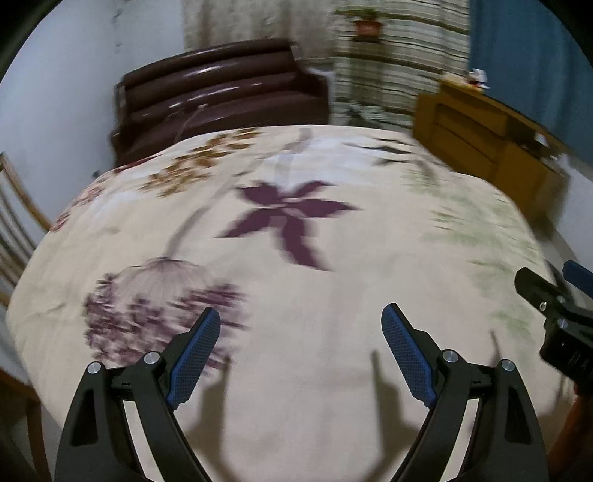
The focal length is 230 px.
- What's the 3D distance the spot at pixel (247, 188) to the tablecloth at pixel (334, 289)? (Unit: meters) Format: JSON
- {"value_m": 0.156}
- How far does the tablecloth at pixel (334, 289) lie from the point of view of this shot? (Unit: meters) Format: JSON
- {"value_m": 0.161}
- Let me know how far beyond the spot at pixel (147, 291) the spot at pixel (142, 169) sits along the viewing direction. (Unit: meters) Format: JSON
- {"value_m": 0.177}
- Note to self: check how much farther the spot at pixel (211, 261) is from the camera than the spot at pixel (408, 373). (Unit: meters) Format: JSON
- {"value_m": 0.108}
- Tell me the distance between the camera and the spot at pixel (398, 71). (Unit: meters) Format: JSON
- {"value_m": 1.681}
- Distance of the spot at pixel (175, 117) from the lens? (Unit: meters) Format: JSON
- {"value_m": 1.628}
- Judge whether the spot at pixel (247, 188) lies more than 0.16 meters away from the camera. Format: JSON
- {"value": true}
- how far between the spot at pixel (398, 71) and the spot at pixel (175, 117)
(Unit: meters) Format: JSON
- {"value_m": 2.174}
